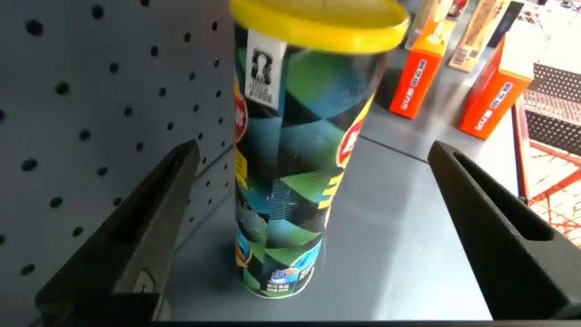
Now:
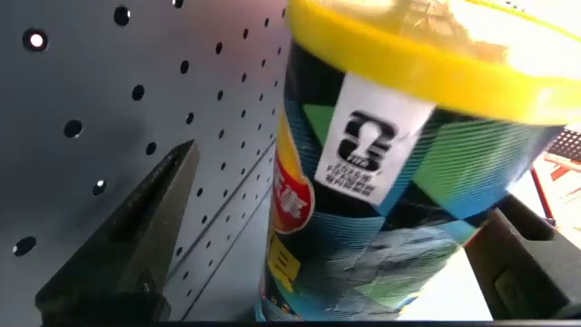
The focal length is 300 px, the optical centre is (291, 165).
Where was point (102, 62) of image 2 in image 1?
[133, 30]
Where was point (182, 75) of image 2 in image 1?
[186, 45]
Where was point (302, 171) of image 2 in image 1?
[240, 92]
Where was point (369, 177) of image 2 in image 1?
[267, 89]
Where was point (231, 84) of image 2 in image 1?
[226, 56]
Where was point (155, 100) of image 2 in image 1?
[166, 59]
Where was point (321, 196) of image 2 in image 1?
[249, 106]
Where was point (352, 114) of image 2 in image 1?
[253, 51]
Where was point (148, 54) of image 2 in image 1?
[162, 28]
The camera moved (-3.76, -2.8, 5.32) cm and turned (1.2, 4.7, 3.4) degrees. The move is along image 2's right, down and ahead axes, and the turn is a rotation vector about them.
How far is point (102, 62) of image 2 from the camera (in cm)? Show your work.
In image 1: (133, 30)
Lens distortion: small
With the camera's turn undone = (133, 30) rotated by (-1.2, -4.7, -3.4) degrees = (94, 42)
Parallax in y = 42 − 62 = -20 px
Pixels from centre = 42 − 165 = -123 px
Depth = (focal length × move down − pixels from centre × move ahead) / parallax = (300 × (-2.8) − (-123) × 5.32) / (-20) = (-840 − (-654.36)) / (-20) = -185.64 / (-20) = 9.3 cm
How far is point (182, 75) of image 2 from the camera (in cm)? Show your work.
In image 1: (186, 45)
Lens distortion: small
With the camera's turn undone = (186, 45) rotated by (-1.2, -4.7, -3.4) degrees = (151, 56)
Parallax in x = 151 − 182 = -31 px
Pixels from centre = 151 − 291 = -140 px
Depth = (focal length × move right − pixels from centre × move ahead) / parallax = (300 × (-3.76) − (-140) × 5.32) / (-31) = (-1128 − (-744.8)) / (-31) = -383.2 / (-31) = 12.4 cm
